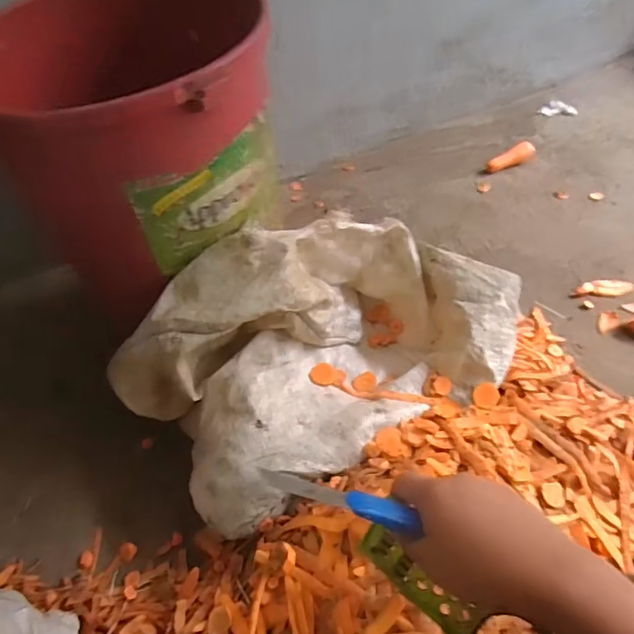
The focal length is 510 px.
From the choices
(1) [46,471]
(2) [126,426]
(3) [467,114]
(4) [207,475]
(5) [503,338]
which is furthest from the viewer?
(3) [467,114]

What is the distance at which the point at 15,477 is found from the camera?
83.7cm

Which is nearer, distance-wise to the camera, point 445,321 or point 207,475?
point 207,475

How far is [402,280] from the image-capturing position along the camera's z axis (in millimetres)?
894

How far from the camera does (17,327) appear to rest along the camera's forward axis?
3.375ft

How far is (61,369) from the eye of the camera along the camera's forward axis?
1.030 m

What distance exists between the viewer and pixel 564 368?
0.932 m

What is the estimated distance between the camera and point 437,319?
0.870 meters

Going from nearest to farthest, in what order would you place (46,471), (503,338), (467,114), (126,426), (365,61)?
(503,338), (46,471), (126,426), (365,61), (467,114)

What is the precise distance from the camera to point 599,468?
714 millimetres

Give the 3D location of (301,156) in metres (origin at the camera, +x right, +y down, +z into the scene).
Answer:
(-0.040, -0.401, 1.343)

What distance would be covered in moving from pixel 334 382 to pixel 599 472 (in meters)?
0.396

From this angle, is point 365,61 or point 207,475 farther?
point 365,61

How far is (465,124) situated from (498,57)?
0.181m

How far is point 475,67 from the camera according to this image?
1.481 meters

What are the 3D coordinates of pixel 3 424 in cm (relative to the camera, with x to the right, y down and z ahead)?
(-59.5, 20.6, 94.5)

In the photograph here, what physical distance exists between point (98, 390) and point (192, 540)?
1.329 ft

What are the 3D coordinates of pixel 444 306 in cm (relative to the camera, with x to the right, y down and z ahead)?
(21.0, -1.4, 85.6)

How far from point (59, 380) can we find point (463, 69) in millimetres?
1290

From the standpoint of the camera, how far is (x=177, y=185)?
695 millimetres

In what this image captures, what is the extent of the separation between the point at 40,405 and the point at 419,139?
117.1cm

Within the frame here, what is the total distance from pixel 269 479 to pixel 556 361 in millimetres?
587

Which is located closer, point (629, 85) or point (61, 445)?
point (61, 445)
